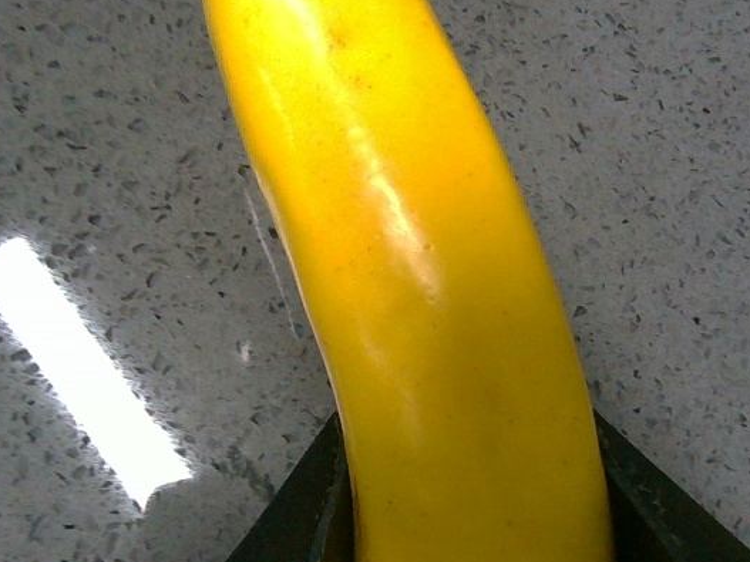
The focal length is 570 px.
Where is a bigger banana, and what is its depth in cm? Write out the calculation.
Location: (380, 162)
Opposite edges: (307, 310), (542, 253)
Size in pixels = √((542 − 307)² + (310 − 253)²) = 242 px
Physical size ≈ 3.3 cm
Depth = focal length × physical size / size in pixels = 570 × 3.3 / 242 = 7.8 cm
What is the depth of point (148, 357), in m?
0.108
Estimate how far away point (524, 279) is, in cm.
7.4
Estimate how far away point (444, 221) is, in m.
0.071
